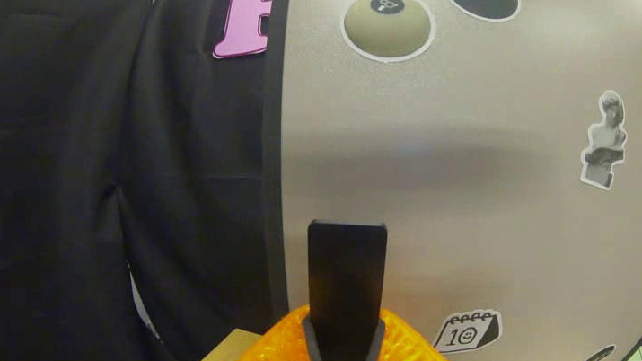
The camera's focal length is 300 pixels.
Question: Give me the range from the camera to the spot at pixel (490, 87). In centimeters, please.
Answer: 10.4

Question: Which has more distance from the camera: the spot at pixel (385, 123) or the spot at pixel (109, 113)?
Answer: spot at pixel (109, 113)

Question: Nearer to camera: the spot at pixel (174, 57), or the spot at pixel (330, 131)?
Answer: spot at pixel (330, 131)

